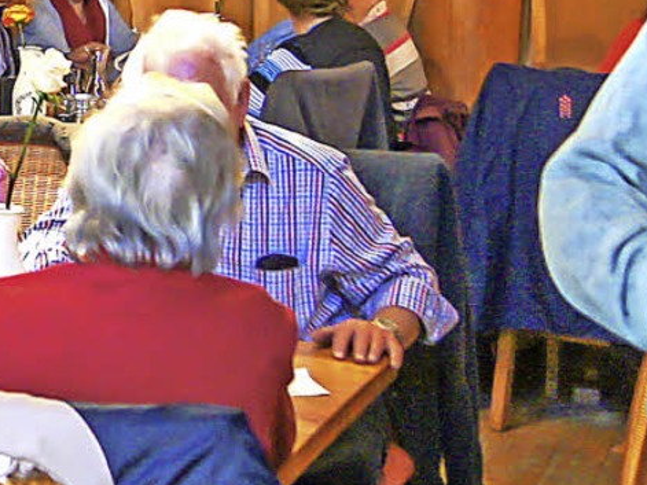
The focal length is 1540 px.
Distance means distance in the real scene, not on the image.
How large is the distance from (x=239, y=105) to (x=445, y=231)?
0.45 metres

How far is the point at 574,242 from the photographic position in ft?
4.64

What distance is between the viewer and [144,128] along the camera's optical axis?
1.96 m

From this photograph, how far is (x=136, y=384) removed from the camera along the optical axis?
1.80 m

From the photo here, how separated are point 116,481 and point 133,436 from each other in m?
0.05

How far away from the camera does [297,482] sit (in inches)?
96.5

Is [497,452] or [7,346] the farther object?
[497,452]

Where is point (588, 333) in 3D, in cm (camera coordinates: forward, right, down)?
(434, 75, 26)

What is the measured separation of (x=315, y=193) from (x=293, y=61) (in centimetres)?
236

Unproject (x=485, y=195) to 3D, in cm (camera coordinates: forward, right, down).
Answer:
(433, 46, -13)

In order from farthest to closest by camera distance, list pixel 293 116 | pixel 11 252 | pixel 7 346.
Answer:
pixel 293 116, pixel 11 252, pixel 7 346

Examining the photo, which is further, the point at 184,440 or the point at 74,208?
the point at 74,208

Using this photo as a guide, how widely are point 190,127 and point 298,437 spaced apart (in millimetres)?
428

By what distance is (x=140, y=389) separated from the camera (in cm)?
180

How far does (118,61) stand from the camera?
5455mm

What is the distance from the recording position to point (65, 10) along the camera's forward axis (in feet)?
21.2

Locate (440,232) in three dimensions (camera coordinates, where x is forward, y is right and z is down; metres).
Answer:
(2.86, 0.22, -0.02)

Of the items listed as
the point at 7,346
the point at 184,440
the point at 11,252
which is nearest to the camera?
the point at 184,440

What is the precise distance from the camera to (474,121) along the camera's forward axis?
14.3ft

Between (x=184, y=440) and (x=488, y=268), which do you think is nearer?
(x=184, y=440)

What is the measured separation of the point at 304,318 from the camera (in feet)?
8.90

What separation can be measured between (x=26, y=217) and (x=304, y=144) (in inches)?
33.4

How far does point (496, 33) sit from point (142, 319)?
14.9 feet
